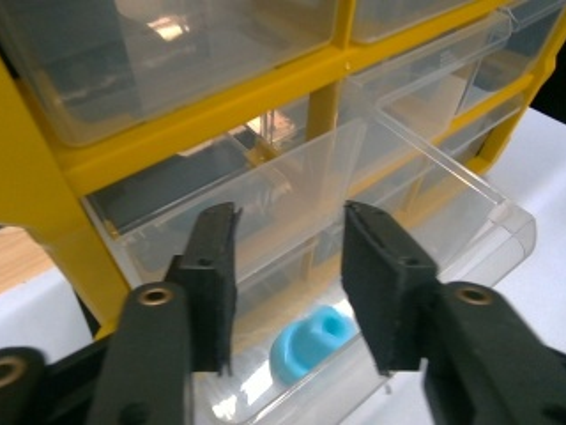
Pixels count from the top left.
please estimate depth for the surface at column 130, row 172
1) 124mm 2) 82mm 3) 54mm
1
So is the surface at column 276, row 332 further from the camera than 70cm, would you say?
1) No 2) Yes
1
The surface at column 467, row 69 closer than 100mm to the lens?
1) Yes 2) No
2
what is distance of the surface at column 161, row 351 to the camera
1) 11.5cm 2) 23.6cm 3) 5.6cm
3
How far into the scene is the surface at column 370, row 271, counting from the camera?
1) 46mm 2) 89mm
2
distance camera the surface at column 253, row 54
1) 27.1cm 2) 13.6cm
2
